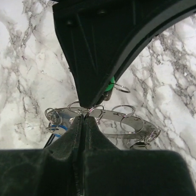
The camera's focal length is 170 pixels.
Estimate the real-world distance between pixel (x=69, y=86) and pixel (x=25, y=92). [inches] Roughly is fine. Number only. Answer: 3
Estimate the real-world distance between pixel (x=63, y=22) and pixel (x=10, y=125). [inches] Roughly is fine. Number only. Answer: 9
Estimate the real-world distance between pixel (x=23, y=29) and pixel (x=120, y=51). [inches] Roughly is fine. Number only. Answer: 14
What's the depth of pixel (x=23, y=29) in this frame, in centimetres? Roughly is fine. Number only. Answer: 38
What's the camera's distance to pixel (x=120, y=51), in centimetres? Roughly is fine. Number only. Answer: 11
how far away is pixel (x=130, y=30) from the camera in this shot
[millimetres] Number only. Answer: 100
